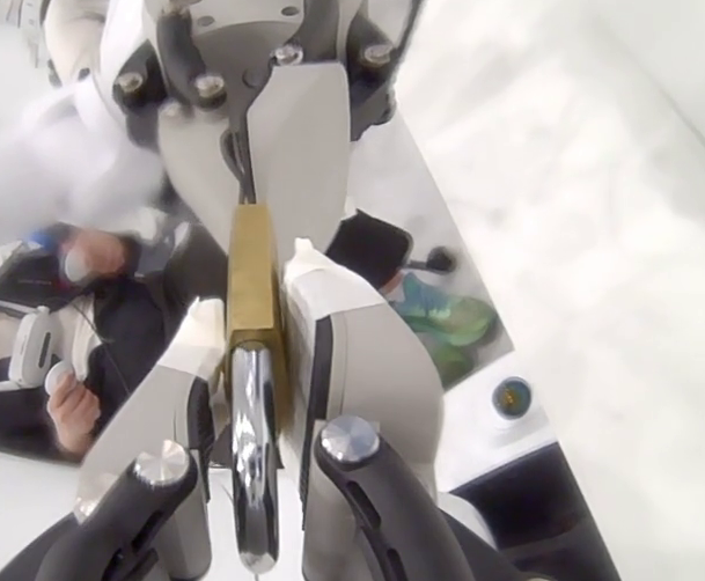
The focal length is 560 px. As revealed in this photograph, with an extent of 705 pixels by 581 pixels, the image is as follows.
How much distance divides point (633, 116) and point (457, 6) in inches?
8.09

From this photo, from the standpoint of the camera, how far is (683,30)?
0.968 feet

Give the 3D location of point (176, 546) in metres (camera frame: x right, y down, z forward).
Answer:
(-0.026, 0.039, 0.080)

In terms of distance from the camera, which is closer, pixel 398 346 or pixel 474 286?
pixel 398 346

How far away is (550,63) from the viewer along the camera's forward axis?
0.368 meters

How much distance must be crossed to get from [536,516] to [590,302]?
45.1 cm

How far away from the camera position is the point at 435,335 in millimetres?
1185

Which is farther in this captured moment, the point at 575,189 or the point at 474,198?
the point at 474,198

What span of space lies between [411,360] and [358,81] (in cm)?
10.8

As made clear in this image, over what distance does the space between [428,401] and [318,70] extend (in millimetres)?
103

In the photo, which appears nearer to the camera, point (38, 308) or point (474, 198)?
point (474, 198)

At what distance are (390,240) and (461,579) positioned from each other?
1095mm

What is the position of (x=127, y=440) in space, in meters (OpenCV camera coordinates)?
(-0.038, 0.025, 0.089)

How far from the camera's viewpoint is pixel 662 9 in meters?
0.307

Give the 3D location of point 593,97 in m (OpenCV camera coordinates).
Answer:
(0.136, -0.109, 0.337)

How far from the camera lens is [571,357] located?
0.323 metres

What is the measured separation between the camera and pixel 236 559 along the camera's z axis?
11.77 inches

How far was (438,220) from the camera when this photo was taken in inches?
54.72

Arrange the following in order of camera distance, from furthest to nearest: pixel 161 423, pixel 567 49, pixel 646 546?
pixel 567 49
pixel 646 546
pixel 161 423

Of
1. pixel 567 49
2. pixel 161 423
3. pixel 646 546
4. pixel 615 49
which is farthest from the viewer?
pixel 567 49

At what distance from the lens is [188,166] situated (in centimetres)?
15.3

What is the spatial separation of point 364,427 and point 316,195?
0.258ft

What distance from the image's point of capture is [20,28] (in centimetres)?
406.1
